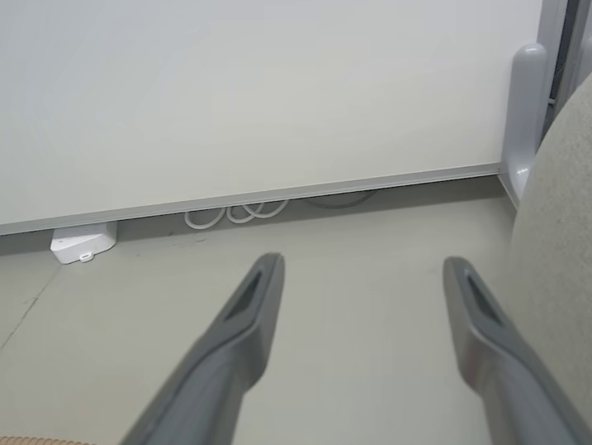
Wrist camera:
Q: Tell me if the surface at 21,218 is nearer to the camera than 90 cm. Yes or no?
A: yes
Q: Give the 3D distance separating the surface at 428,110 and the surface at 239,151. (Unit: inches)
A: 10.3 in
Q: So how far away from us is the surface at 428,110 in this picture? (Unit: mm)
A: 512 mm
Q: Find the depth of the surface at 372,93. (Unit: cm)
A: 50.6 cm
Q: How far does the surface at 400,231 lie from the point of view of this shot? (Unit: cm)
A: 61.1 cm
